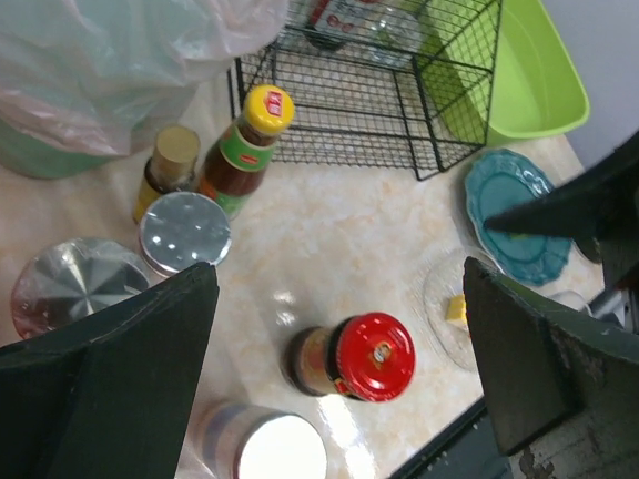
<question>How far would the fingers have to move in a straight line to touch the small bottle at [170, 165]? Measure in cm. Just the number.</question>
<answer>19.0</answer>
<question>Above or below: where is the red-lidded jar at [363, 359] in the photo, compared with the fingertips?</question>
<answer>below</answer>
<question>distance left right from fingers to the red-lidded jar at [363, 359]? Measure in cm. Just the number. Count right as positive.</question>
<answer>+1.9</answer>
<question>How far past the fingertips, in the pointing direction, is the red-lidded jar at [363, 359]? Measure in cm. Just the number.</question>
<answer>4.3</answer>
